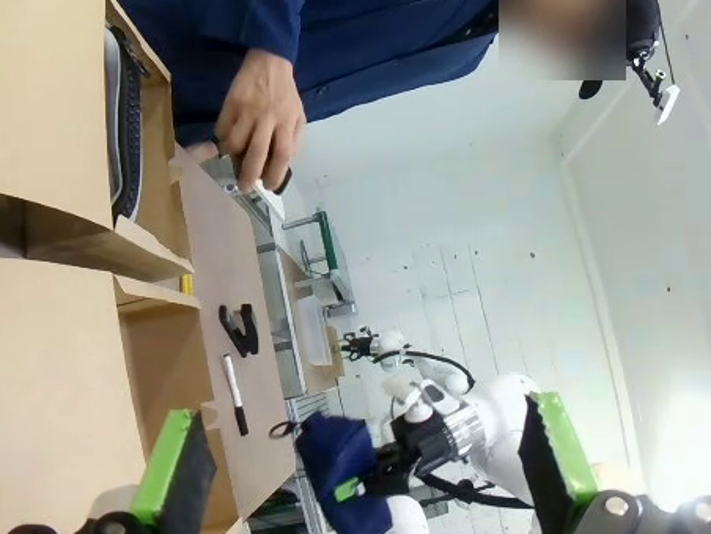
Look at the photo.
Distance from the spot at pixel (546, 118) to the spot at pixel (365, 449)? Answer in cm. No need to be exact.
About 328cm.
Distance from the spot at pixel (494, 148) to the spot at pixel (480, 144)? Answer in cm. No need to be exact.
About 11cm.
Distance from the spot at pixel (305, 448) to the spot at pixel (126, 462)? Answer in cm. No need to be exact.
About 41cm.
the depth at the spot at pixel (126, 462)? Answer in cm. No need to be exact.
It's about 34cm away.
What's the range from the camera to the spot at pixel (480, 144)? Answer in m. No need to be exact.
The camera is 3.76m from the spot at pixel (480, 144).
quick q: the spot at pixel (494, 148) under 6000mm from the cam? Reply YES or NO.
YES
